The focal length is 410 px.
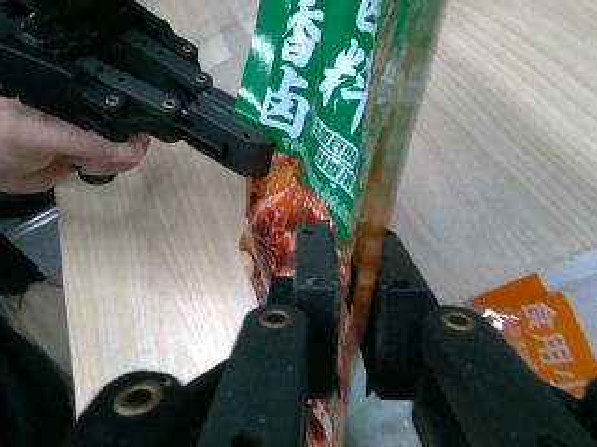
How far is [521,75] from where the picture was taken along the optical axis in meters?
0.273

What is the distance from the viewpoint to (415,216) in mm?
241

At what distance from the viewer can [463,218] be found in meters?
0.232

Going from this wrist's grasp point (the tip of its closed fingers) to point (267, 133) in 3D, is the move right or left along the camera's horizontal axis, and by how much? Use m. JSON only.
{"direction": "left", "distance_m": 0.023}

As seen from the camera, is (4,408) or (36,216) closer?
(4,408)

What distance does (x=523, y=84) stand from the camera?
26.8cm

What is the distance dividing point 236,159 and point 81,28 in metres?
0.093

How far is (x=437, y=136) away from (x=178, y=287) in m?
0.195

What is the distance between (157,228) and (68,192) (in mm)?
106

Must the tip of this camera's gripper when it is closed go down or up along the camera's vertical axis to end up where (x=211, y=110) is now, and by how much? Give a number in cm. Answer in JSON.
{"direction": "up", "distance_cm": 5.6}

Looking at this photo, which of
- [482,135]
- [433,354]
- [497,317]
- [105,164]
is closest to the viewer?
[433,354]

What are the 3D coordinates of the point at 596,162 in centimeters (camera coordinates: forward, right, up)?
(22.7, 16.9, 3.4)

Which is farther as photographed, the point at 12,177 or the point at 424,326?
the point at 12,177

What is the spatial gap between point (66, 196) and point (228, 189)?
0.149 metres

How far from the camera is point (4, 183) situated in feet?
0.796

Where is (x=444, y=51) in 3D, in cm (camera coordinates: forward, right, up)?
(30.4, 11.1, 13.0)

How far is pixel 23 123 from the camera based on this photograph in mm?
202

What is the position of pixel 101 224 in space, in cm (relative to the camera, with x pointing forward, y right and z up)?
(30.8, -14.9, -0.1)

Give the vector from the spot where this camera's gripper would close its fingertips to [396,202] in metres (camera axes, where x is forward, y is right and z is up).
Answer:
(0.140, 0.051, 0.020)

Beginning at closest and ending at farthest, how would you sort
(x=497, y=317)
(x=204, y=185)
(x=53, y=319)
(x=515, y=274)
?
1. (x=497, y=317)
2. (x=515, y=274)
3. (x=204, y=185)
4. (x=53, y=319)

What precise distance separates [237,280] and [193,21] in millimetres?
290

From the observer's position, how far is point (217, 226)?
0.277m

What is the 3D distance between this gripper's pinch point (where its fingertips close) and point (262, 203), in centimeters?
7.8

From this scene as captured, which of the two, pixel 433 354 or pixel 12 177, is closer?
pixel 433 354

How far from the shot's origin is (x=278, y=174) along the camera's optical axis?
0.180m

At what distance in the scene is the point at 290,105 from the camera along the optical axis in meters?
0.171
